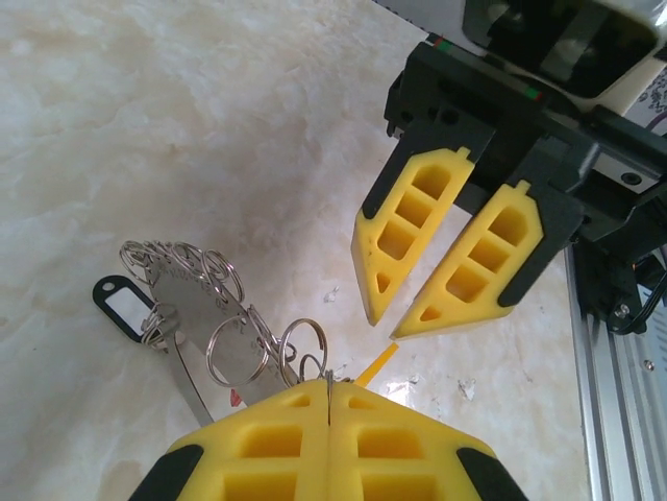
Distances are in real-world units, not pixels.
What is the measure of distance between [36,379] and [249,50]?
0.32 metres

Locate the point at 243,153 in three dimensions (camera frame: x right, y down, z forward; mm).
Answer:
(-65, -77, 318)

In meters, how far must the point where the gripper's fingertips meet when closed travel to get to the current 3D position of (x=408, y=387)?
0.19

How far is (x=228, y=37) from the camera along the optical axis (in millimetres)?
384

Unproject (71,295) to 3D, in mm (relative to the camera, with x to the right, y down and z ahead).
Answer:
(-139, 23, 221)

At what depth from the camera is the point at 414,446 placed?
6.9cm

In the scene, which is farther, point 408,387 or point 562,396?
point 562,396

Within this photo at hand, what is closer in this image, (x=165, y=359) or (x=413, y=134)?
(x=413, y=134)

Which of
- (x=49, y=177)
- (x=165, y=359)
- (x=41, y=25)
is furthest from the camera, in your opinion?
(x=41, y=25)

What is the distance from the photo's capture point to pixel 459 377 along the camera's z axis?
0.941 ft

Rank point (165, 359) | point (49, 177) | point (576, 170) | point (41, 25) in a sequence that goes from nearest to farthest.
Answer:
point (576, 170), point (165, 359), point (49, 177), point (41, 25)

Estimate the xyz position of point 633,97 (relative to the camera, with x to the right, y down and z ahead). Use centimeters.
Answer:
(9.3, -4.7, 12.2)

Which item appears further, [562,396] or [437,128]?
[562,396]

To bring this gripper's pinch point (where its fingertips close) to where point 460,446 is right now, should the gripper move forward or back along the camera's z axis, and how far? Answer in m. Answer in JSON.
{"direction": "back", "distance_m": 0.029}

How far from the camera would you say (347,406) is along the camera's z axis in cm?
7.9

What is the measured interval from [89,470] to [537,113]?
0.24 m

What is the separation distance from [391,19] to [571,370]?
0.46 m

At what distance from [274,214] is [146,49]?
183 millimetres

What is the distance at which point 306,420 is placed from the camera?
0.07m

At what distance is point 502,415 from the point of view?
0.931 ft

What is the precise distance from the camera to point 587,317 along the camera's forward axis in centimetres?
37.0

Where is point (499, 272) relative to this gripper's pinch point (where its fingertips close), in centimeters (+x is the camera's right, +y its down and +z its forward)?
(5.5, -2.8, 3.7)

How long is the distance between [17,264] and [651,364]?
491 millimetres

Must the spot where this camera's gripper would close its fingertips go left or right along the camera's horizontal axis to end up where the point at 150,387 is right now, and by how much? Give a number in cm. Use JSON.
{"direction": "left", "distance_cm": 9.3}

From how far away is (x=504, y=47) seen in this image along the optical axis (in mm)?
117

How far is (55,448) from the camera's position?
0.611ft

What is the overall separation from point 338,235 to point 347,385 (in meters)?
0.23
